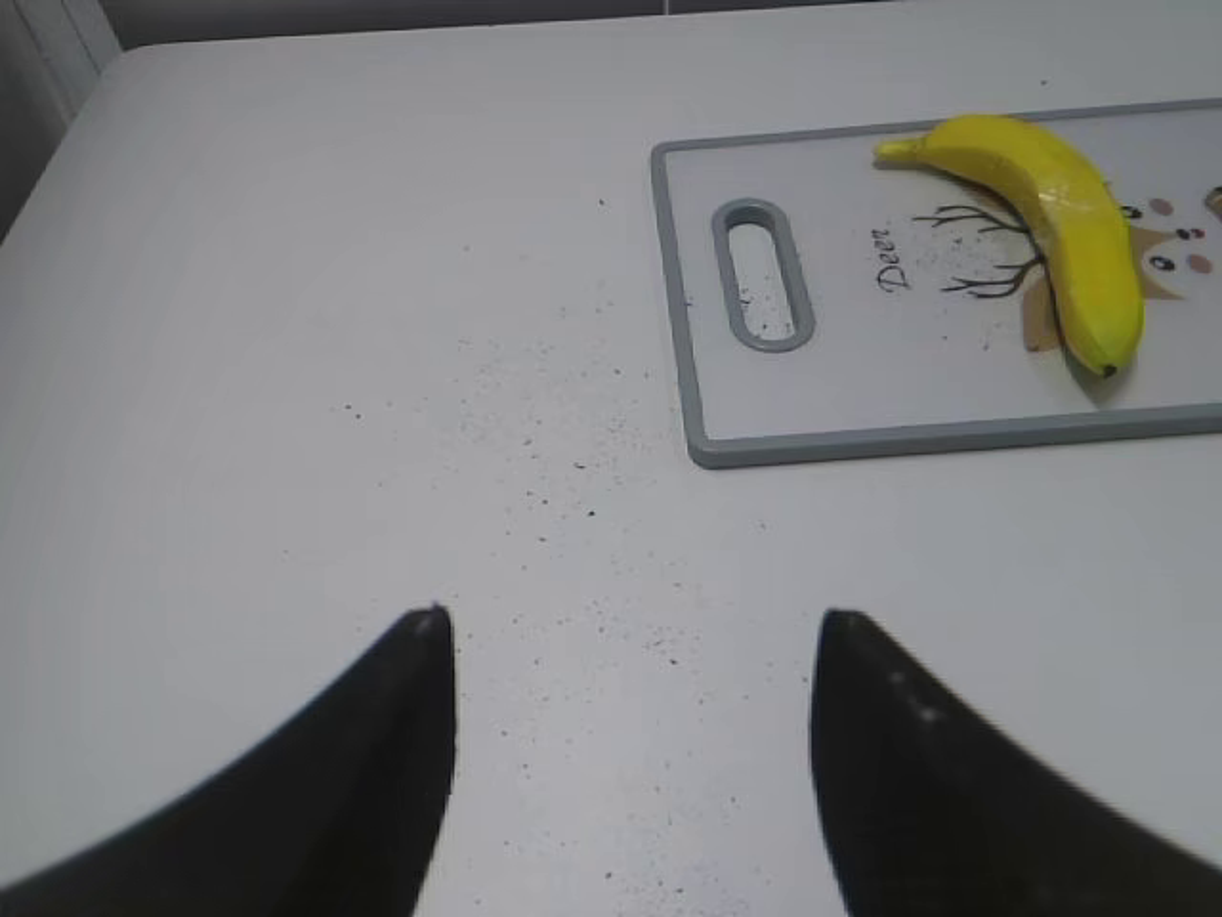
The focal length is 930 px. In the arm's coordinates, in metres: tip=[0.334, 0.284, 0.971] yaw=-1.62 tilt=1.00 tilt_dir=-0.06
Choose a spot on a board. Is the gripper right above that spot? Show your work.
Board: at (802, 392)
Spot straight below the gripper: below the picture
Error right in the picture ≈ 0.082 m
Error up in the picture ≈ 0.220 m
Picture right, in the arm's axes = (cos(yaw), sin(yaw)) = (cos(-1.62), sin(-1.62)) = (-0.049, -0.999)
Picture up, in the arm's axes = (-sin(yaw), cos(yaw)) = (0.999, -0.049)
Move = error right * picture right + error up * picture up = 0.082 * (-0.049, -0.999) + 0.220 * (0.999, -0.049) = (0.216, -0.093) m
Target = tip + move = (0.334, 0.284) + (0.216, -0.093) = (0.550, 0.191) m
Length of the move = sqrt(0.216^2 + (-0.093)^2) = 0.235 m
Lined up (within 0.02 m)? 0.235 >= 0.02, so no
